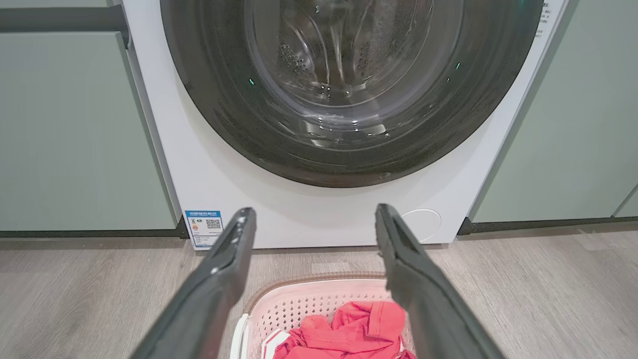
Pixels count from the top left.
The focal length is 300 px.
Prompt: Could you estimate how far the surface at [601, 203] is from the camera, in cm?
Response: 71.8 cm

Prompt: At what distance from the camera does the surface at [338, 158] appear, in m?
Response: 0.507 m

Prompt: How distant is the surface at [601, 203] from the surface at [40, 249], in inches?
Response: 53.5 in

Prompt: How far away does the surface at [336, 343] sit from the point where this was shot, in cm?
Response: 47.2 cm

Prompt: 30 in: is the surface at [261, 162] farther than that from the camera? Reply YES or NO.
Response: NO

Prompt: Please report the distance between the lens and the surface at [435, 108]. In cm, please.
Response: 47.2 cm

